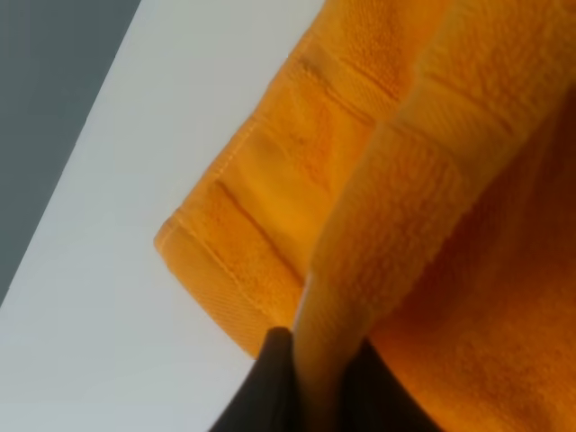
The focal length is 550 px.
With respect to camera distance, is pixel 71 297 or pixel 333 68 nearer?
pixel 333 68

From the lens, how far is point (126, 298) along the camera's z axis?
0.22 metres

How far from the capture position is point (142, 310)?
21.2 cm

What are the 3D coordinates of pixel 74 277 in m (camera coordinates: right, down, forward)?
(-0.090, 0.027, 0.232)

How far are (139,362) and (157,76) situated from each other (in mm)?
112

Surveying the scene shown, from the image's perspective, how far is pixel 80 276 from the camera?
231 millimetres

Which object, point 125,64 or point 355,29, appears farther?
point 125,64

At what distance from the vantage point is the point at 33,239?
0.25m

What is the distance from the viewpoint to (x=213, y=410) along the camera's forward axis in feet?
0.63

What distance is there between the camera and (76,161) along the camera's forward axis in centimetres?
24.0

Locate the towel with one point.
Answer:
[378, 244]

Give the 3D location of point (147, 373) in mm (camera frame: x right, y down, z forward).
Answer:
(-53, 61, 209)

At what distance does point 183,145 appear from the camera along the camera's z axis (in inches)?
8.29

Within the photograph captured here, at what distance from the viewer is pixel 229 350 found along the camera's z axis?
0.632ft

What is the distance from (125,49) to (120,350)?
0.12m

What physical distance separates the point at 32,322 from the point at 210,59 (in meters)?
0.14

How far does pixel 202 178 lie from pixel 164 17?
6.9cm
